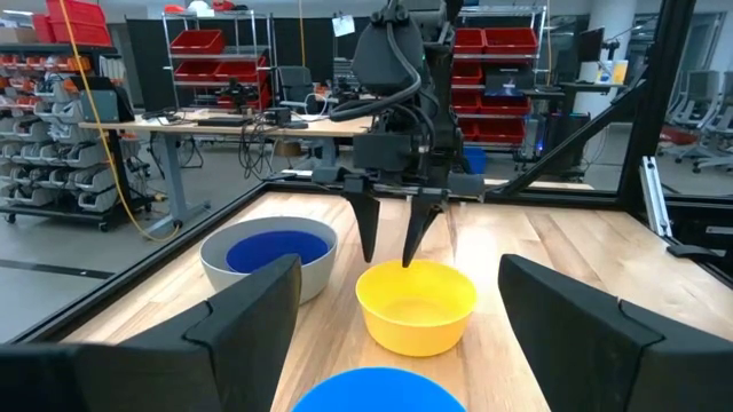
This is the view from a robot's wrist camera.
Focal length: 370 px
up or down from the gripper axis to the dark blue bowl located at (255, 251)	down
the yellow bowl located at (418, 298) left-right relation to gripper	right
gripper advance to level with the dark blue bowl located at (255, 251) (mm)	327
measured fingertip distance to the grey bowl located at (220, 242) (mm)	396
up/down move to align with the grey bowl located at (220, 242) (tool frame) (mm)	138 down
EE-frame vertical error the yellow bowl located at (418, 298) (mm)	179 down
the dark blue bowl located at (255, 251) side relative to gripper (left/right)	left
